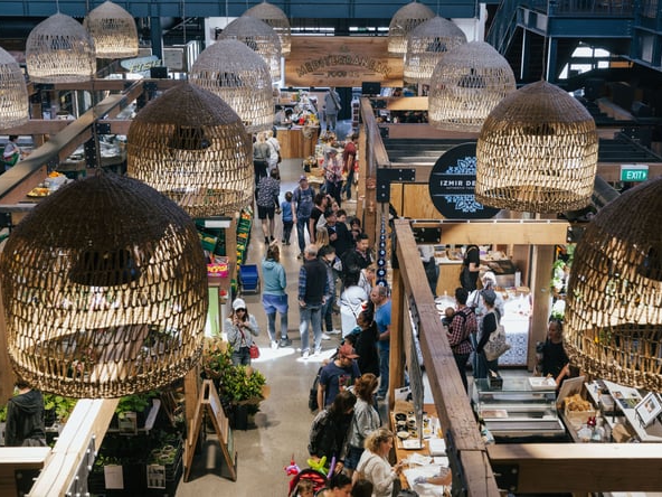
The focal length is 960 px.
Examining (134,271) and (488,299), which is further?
(488,299)

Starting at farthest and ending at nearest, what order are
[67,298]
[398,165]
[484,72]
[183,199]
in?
[398,165], [484,72], [183,199], [67,298]

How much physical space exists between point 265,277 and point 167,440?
2903 mm

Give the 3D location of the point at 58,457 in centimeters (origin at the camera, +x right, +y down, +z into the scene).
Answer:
(-117, 90, 415)

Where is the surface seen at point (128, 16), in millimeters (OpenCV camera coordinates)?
(-2452, -2804, 11611)

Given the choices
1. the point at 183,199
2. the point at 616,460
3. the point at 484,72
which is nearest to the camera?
the point at 616,460

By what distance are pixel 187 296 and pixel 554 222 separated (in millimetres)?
5549

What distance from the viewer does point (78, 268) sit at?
2.82m

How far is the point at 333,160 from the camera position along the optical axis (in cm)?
1517

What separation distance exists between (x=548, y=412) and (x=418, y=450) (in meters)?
1.27

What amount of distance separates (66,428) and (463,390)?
186 cm

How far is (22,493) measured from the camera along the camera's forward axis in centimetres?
397

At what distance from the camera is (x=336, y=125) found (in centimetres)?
2208

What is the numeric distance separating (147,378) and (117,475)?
15.3ft

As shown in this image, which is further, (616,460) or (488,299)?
(488,299)

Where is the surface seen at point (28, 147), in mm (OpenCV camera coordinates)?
(-4973, -1664, 15816)

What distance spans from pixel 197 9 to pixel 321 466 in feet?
40.8

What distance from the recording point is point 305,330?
10.2m

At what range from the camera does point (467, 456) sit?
12.6ft

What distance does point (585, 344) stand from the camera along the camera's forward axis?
3203mm

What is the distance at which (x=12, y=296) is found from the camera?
2.92m

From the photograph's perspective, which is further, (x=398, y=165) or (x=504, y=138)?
(x=398, y=165)

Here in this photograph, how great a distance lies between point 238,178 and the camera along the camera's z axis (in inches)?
192
